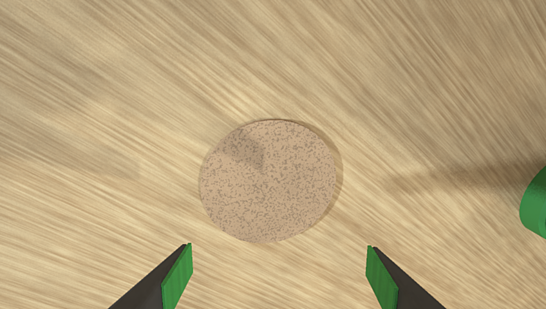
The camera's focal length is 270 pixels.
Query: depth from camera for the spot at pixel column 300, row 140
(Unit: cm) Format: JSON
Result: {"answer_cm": 18.6}
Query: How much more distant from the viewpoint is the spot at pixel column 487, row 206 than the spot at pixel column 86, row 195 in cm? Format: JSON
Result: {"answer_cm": 7.3}
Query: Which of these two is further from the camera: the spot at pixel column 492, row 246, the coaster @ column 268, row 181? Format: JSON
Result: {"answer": "spot at pixel column 492, row 246"}
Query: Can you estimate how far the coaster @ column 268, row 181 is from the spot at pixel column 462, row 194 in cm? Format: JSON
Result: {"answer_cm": 17.7}
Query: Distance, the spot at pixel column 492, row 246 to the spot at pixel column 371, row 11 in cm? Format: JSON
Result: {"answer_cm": 26.1}
